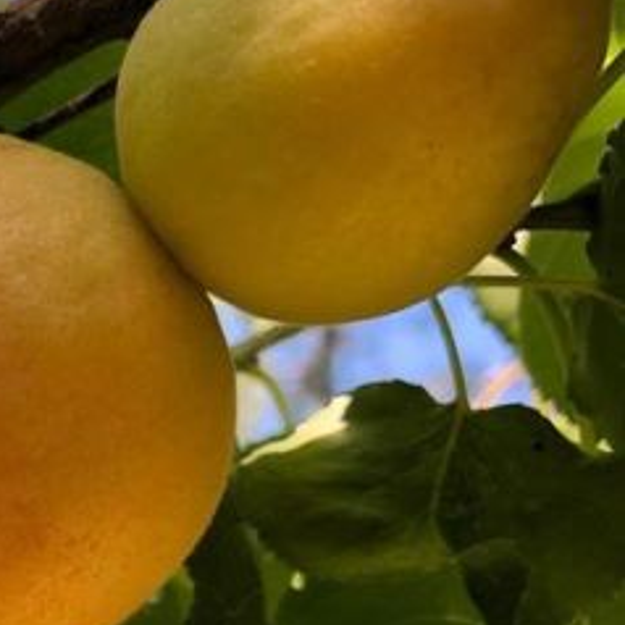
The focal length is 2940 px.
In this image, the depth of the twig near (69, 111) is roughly 0.279 m.
